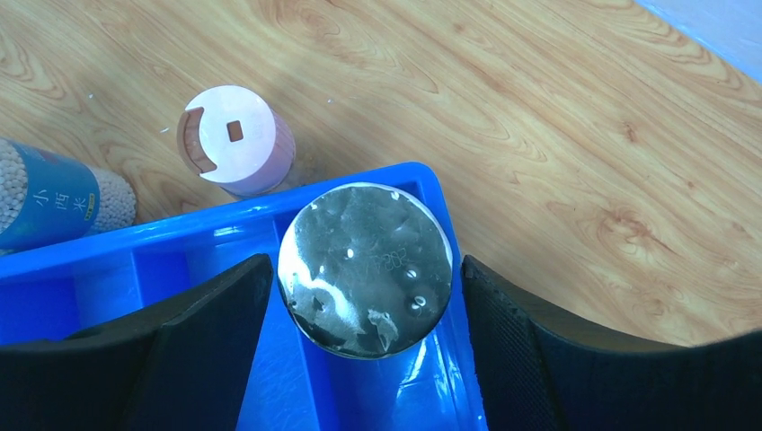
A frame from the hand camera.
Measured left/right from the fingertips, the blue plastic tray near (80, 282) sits 7.9 inches left.
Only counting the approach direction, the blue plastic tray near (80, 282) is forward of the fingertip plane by 2.1 inches.
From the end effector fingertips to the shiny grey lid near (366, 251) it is 1.3 inches.
